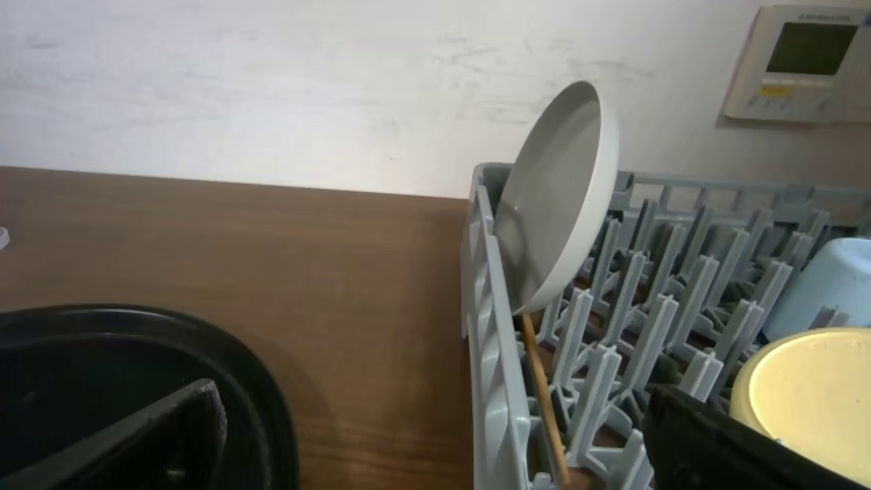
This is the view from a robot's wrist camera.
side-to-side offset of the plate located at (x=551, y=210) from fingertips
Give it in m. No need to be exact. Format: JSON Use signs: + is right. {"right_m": 0.09}
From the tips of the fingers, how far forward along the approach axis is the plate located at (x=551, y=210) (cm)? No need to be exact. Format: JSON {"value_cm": 26}
